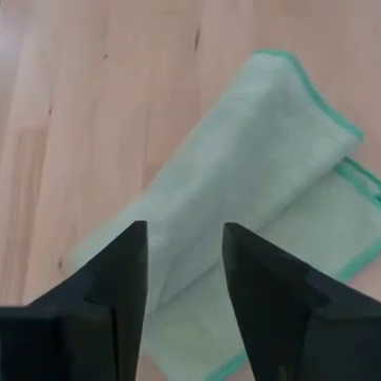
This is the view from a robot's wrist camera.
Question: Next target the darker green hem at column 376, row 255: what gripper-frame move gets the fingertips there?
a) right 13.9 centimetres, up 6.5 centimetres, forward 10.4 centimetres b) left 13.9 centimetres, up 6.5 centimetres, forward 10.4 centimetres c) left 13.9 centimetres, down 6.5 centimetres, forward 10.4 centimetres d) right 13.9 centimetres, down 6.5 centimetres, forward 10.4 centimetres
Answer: d) right 13.9 centimetres, down 6.5 centimetres, forward 10.4 centimetres

